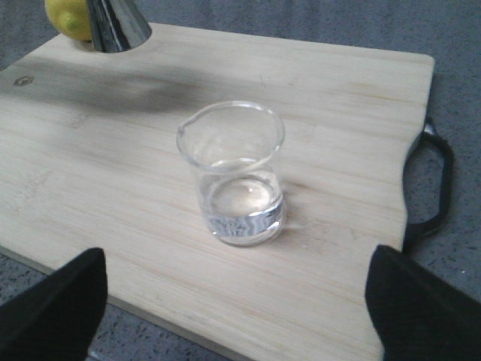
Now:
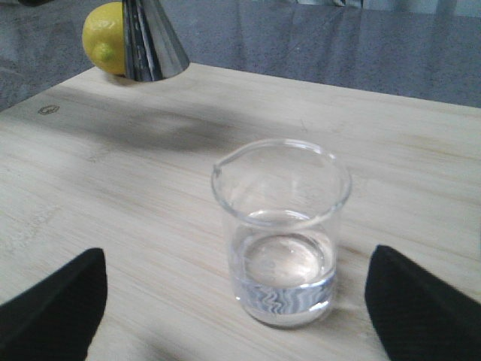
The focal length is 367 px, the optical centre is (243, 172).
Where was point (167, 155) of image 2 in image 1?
[142, 117]
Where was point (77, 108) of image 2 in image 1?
[50, 77]
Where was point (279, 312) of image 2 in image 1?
[241, 235]
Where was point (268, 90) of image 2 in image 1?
[230, 47]
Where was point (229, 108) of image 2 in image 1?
[194, 68]
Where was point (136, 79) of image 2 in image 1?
[104, 50]
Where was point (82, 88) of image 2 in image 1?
[52, 57]
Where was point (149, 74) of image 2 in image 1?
[116, 45]
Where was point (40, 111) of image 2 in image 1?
[16, 83]
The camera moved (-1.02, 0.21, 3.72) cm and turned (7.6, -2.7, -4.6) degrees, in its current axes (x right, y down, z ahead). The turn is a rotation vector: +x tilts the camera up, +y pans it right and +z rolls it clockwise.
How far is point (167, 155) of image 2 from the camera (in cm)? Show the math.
Match in image 1: (142, 117)
Lens distortion: small
Corrected for the turn = (142, 117) rotated by (-7.6, 2.7, 4.6) degrees = (164, 159)
Parallax in y = 159 - 155 = 4 px, too small to triangulate
Depth by eye ≈ 26.0 cm
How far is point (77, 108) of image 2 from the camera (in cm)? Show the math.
Match in image 1: (50, 77)
Lens distortion: small
Corrected for the turn = (50, 77) rotated by (-7.6, 2.7, 4.6) degrees = (82, 115)
Parallax in y = 115 - 108 = 7 px, too small to triangulate
Depth by eye ≈ 32.9 cm
